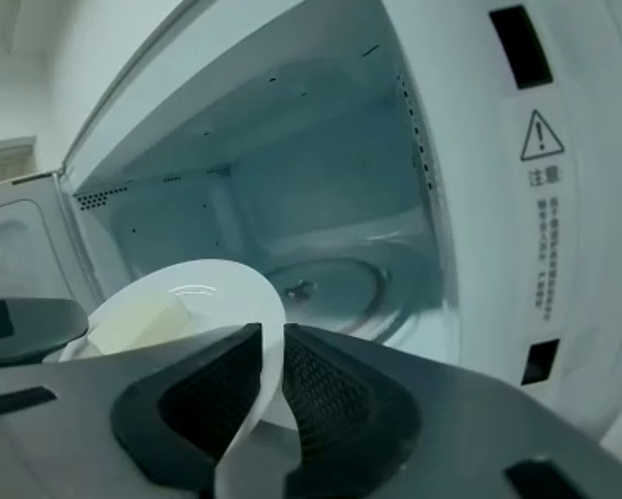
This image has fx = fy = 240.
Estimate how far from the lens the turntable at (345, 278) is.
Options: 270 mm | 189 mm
270 mm
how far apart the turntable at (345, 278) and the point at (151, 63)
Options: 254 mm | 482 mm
254 mm
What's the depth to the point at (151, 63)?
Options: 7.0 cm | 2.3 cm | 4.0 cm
7.0 cm
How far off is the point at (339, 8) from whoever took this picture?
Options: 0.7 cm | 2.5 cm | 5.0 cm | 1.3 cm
5.0 cm
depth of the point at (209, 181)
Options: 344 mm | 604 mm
344 mm
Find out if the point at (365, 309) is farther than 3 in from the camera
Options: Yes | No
Yes
